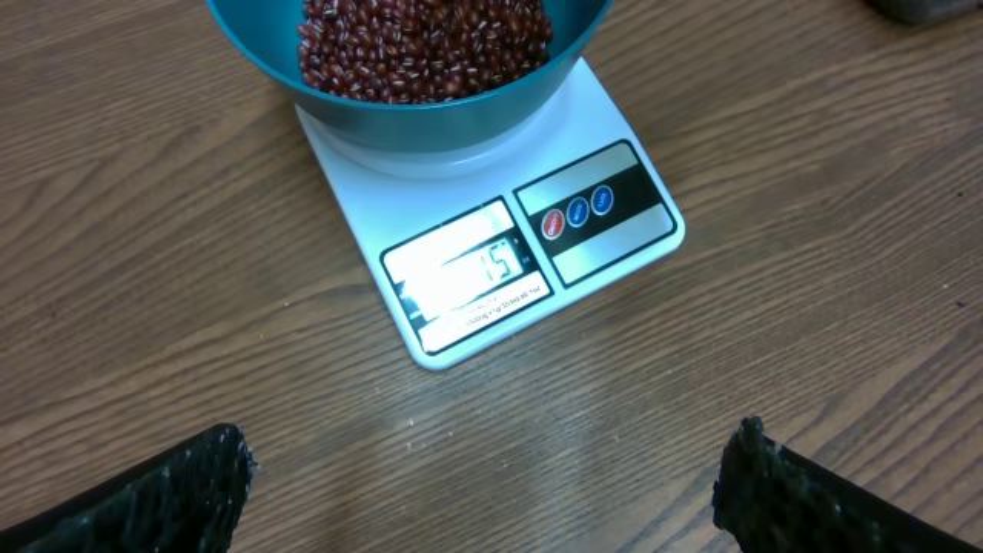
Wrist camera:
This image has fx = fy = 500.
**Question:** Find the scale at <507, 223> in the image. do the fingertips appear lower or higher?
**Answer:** lower

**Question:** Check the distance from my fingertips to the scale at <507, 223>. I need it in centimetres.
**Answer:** 16.3 cm

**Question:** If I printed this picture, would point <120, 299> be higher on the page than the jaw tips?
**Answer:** yes

